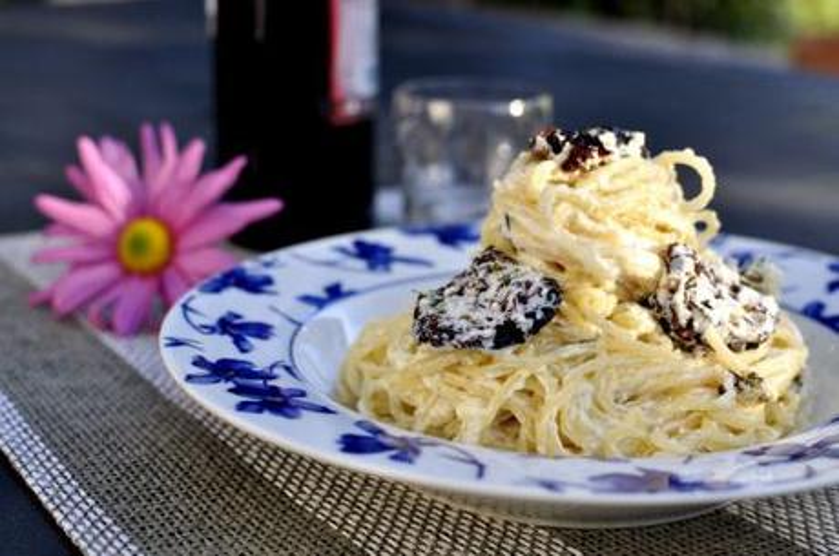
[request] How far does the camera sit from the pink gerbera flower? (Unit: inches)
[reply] 31.2 inches
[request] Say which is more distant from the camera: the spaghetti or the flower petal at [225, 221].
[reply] the flower petal
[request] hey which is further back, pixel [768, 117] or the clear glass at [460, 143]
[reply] pixel [768, 117]
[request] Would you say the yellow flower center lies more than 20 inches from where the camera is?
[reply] yep
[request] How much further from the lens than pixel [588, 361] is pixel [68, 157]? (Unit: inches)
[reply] 14.4 inches
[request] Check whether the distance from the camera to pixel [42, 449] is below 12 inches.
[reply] nope
